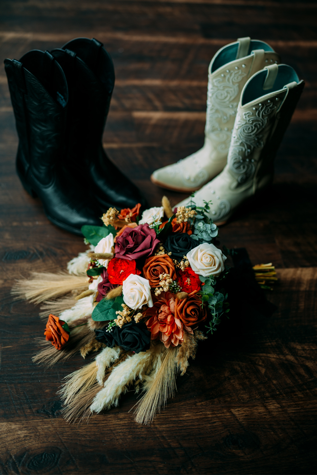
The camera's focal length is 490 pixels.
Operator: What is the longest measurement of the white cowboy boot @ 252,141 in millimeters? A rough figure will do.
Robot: It's 382 millimeters long.
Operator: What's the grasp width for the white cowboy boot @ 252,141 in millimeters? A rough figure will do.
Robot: 102 millimeters, roughly.
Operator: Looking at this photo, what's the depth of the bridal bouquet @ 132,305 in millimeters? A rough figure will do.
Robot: It's 843 millimeters away.
